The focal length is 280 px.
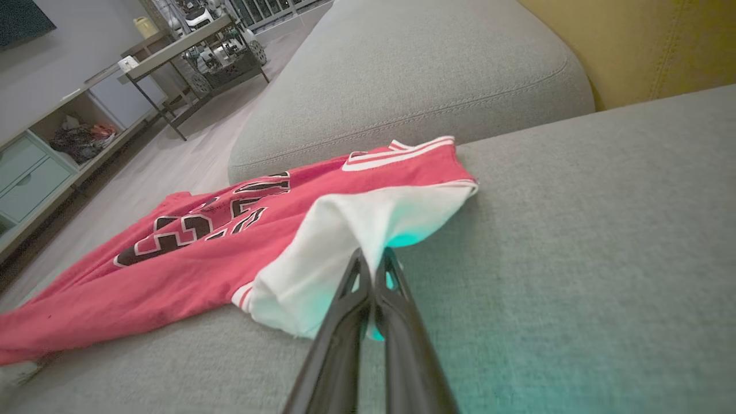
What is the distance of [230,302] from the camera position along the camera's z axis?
203 millimetres

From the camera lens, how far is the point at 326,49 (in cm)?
65.0

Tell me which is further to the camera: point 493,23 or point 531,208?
point 493,23

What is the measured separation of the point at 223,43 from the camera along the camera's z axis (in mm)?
2212

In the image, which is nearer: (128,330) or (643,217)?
(643,217)

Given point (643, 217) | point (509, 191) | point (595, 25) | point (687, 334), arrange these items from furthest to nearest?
1. point (595, 25)
2. point (509, 191)
3. point (643, 217)
4. point (687, 334)

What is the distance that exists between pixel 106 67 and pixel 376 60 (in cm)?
266.2

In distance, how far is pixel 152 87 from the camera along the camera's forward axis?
205.4 cm

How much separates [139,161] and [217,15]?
3.996 ft

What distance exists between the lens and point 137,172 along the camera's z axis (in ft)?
5.537

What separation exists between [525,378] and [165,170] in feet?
6.094

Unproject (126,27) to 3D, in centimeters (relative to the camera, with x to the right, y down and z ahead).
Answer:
(-197.0, -144.5, 221.0)

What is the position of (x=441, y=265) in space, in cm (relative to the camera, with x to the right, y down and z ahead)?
(4.2, 3.5, 16.5)

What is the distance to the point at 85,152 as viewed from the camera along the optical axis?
5.683ft

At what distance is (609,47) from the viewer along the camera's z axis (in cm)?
31.0

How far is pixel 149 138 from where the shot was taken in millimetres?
2114

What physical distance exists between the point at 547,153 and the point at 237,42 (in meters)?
2.669

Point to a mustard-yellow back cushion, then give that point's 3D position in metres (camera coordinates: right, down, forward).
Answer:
[662, 40], at (0.277, -0.157, 0.256)

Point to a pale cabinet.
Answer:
(34, 166)
